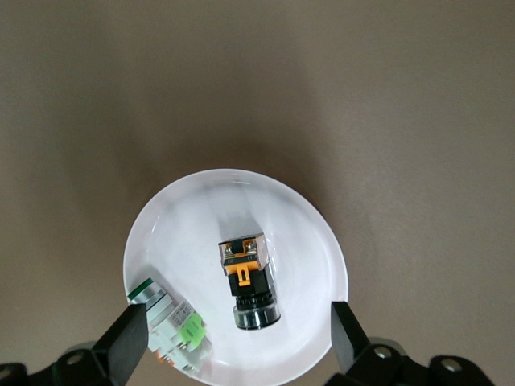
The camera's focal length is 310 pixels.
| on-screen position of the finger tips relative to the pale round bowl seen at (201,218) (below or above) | Below |
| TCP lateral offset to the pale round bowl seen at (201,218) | Left: 3.7 cm |
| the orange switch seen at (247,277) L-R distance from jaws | Right: 0.3 cm |
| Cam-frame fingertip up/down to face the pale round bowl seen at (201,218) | Up |
